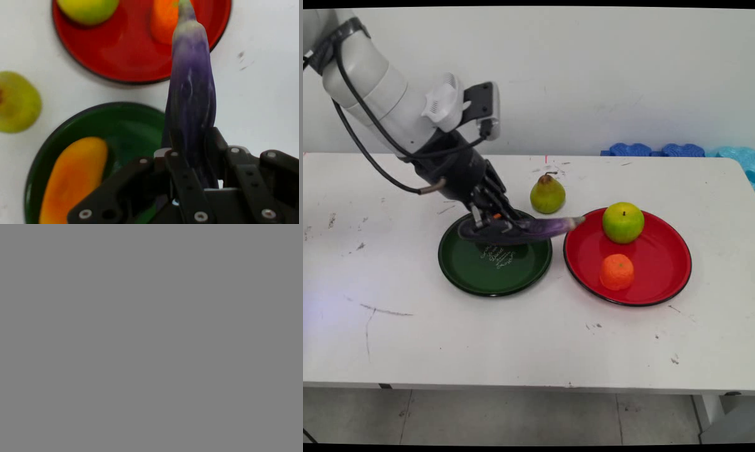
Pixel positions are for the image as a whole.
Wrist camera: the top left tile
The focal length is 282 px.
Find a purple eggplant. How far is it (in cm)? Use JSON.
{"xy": [192, 98], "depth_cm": 18.6}
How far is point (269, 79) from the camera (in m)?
0.380
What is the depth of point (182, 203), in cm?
10.0
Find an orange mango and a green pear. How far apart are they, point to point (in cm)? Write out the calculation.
Orange mango: pixel (75, 181), depth ≈ 31.6 cm
Green pear: pixel (17, 103), depth ≈ 32.4 cm
Gap in the image plane ≈ 11.1 cm
Depth gap = 32.4 - 31.6 = 0.8 cm
Total distance = √(gap in the image plane² + depth gap²) = √(11.1² + 0.8²) = 11.1 cm
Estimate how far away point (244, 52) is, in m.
0.389
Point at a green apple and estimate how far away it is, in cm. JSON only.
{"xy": [89, 8], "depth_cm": 35.4}
